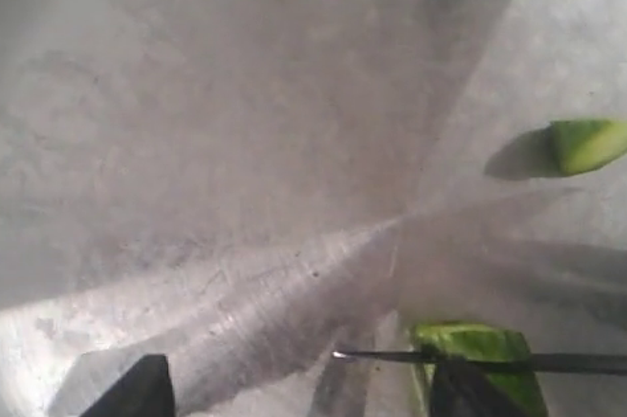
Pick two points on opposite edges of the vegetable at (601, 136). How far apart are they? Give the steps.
Actual size ≈ 1.2 cm
Opposite edges: (601, 119), (603, 166)
Size in the image = √((603 − 601)² + (166 − 119)²) = 47 px
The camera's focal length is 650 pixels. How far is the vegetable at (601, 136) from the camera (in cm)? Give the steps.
Distance = focal length × actual size / size in the image = 650 × 1.2 / 47 = 16.6 cm
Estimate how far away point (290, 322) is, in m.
0.16
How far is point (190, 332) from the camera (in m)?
0.16
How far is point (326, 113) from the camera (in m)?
0.17
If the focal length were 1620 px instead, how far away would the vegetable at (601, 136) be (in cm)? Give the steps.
Distance = focal length × actual size / size in the image = 1620 × 1.2 / 47 = 41.4 cm
